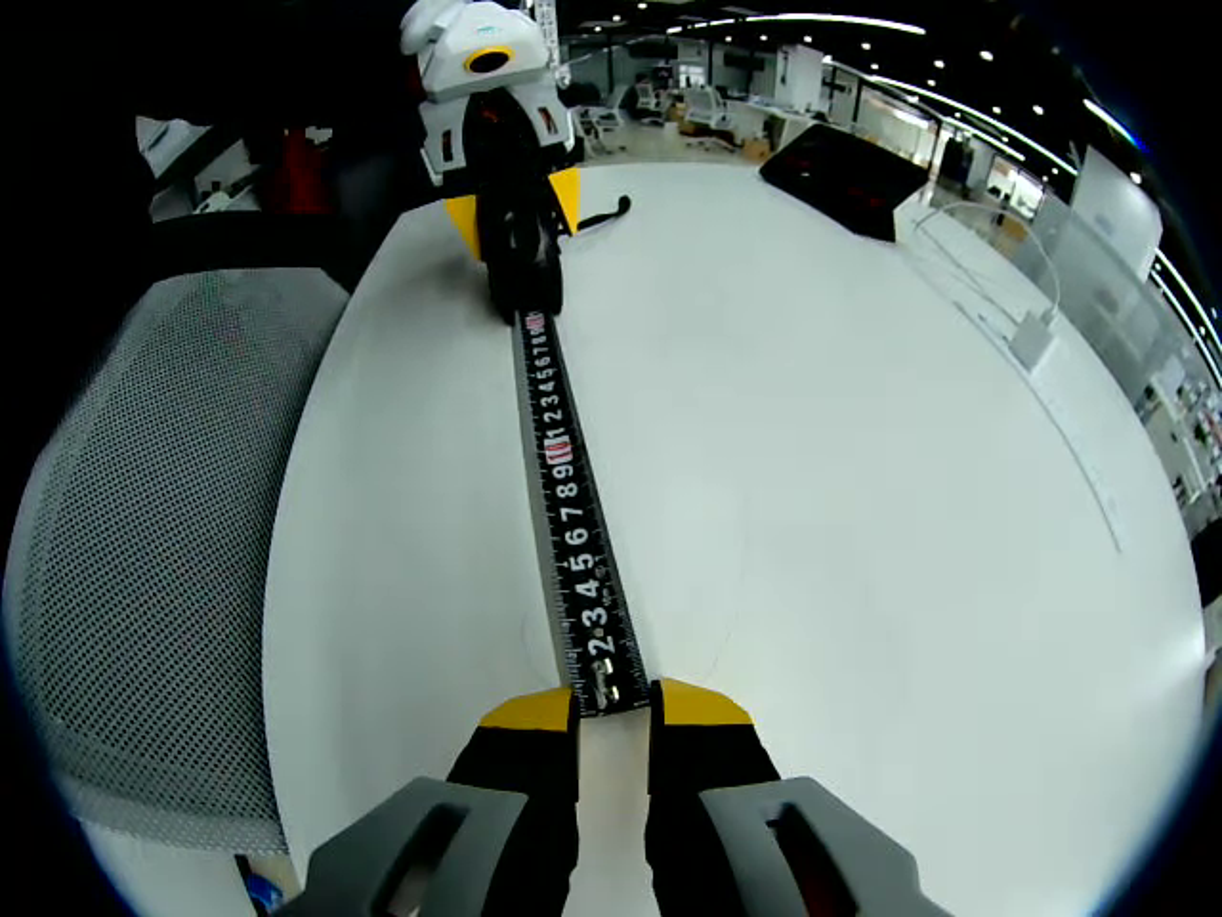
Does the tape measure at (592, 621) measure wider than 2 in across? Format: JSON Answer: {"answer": false}
